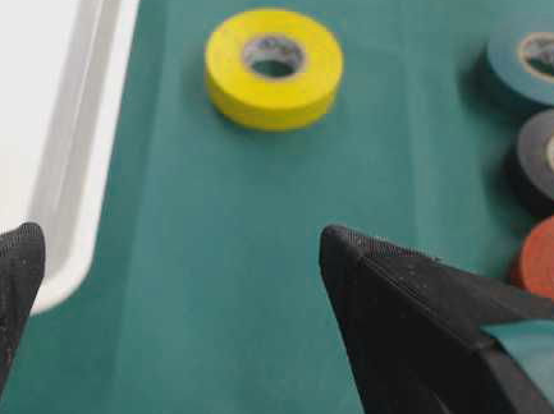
**Question:** Before the grasp: does the yellow tape roll at x=275, y=63 fit within a 0.13 m grip aperture?
**Answer:** yes

**Question:** I'd like the distance from the camera to the yellow tape roll at x=275, y=63.
**Answer:** 0.467 m

